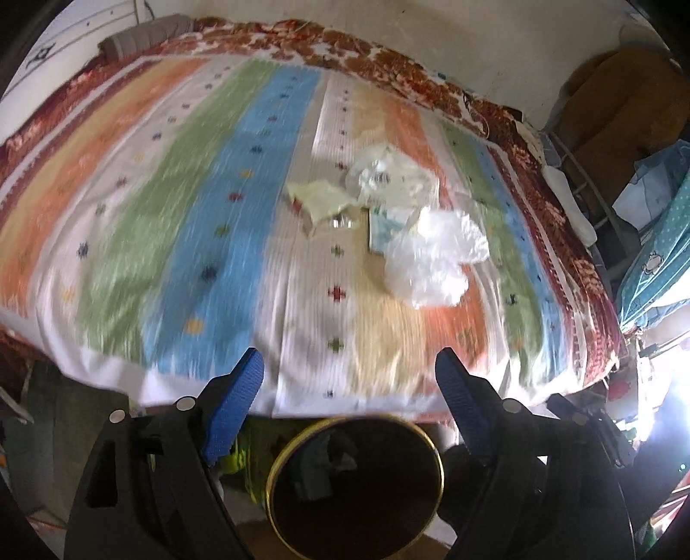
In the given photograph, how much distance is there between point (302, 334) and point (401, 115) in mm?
645

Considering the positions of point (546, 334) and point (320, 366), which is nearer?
point (320, 366)

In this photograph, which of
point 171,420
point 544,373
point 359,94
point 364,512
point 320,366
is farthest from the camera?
point 359,94

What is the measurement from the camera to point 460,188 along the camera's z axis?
20.66 inches

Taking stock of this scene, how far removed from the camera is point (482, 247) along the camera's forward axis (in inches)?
13.16

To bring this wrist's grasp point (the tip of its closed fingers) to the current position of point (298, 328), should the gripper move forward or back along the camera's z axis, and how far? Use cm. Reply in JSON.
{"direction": "forward", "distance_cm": 13.3}

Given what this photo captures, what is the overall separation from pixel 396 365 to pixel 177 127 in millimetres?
513

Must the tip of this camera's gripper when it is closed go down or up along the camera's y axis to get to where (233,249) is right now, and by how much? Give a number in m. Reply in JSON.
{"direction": "up", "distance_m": 0.074}

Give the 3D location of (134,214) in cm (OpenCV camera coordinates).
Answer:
(-27.2, -8.9, 24.5)

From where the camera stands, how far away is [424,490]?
29.9cm

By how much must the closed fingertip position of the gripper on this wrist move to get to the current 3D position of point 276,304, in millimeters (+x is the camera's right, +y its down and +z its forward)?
(-75, -14, 136)

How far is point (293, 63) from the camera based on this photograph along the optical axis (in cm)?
57.8

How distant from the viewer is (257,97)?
440 mm

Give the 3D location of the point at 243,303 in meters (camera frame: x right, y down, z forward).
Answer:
(-0.107, 0.018, 0.252)

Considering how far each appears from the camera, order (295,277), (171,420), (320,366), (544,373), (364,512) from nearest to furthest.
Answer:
1. (171,420)
2. (320,366)
3. (295,277)
4. (364,512)
5. (544,373)

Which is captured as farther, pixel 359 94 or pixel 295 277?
pixel 359 94

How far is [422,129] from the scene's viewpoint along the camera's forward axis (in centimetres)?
61.0

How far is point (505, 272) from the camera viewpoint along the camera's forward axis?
0.451m

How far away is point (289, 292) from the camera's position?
0.279 metres

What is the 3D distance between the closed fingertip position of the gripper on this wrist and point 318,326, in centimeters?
14.5

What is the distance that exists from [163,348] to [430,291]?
0.918ft

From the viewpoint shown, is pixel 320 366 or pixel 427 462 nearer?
pixel 320 366

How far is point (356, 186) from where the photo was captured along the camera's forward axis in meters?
0.335

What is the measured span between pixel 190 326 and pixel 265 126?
0.372 metres

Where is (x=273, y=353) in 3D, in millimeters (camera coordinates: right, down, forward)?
(-74, 67, 243)

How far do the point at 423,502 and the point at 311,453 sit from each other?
0.809ft

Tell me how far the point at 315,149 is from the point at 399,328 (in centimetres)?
32.1
